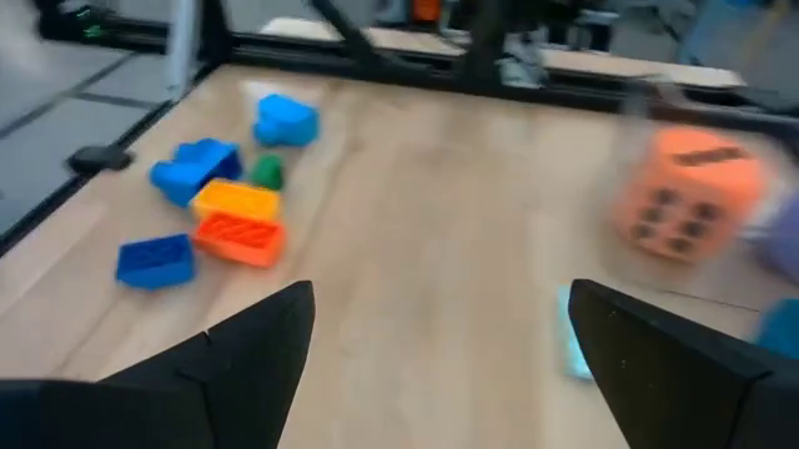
- Which way would a fan aimed from the yellow brick at pixel (229,197) at the orange dotted die at pixel (692,195) push the air, right or left as seen by the camera?
= right
- Nudge the orange dotted die at pixel (692,195) a little rightward in the picture: are the yellow brick at pixel (229,197) and the orange dotted die at pixel (692,195) then further apart or closer together?
= further apart
